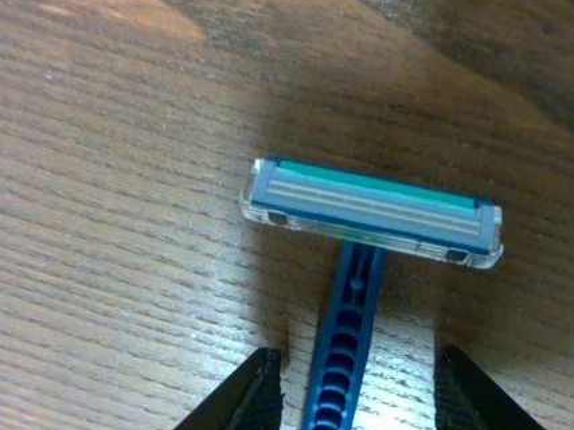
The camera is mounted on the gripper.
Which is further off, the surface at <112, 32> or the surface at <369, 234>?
the surface at <112, 32>
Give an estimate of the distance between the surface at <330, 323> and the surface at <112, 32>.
7.4 centimeters
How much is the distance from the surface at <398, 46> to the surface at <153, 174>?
5.8 centimeters
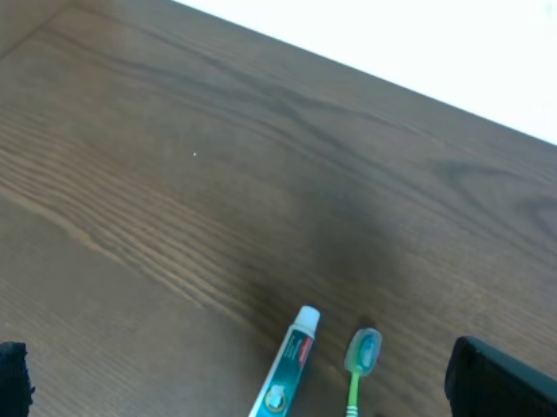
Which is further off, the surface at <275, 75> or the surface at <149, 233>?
the surface at <275, 75>
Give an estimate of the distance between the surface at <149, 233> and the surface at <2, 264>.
13.4 centimeters
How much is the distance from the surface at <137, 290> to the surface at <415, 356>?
23.8 centimeters
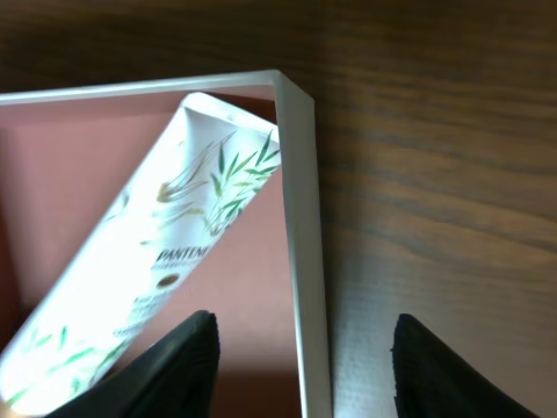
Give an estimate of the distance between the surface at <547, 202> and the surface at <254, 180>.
14.1 centimeters
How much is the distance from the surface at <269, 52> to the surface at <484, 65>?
10.1 centimeters
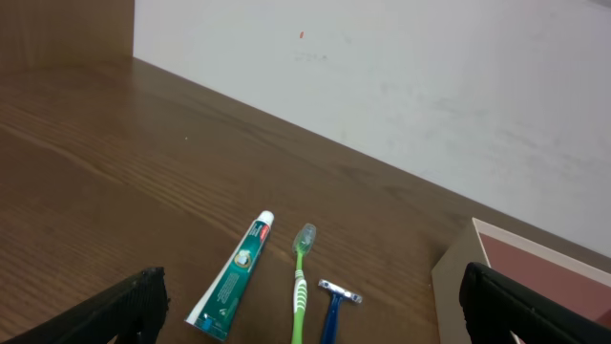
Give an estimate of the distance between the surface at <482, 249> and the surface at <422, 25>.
38.0 centimeters
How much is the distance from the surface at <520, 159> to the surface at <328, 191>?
36.7 centimeters
